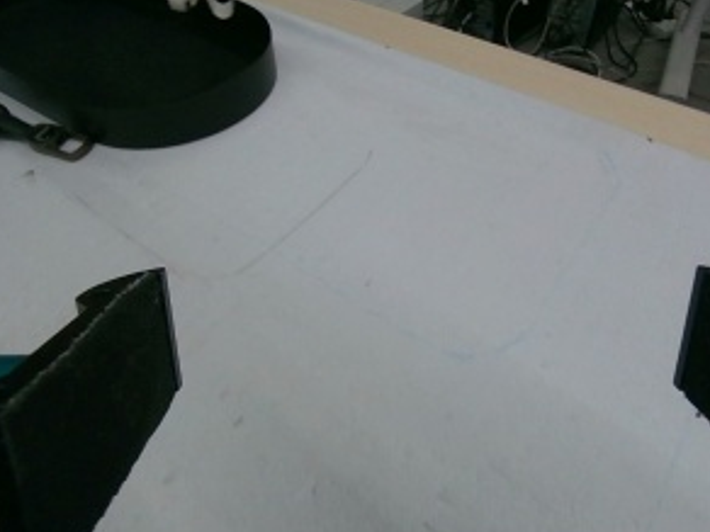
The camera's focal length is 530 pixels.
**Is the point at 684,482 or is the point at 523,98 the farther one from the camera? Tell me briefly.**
The point at 523,98 is farther.

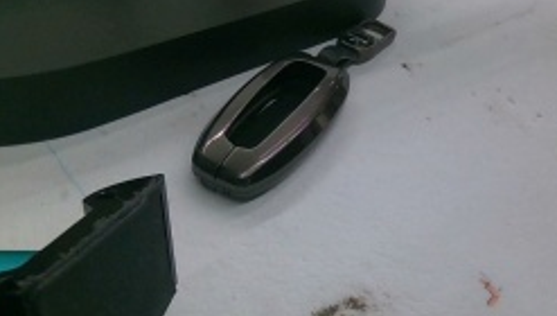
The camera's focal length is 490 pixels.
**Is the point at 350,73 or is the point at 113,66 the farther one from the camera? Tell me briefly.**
The point at 350,73 is farther.

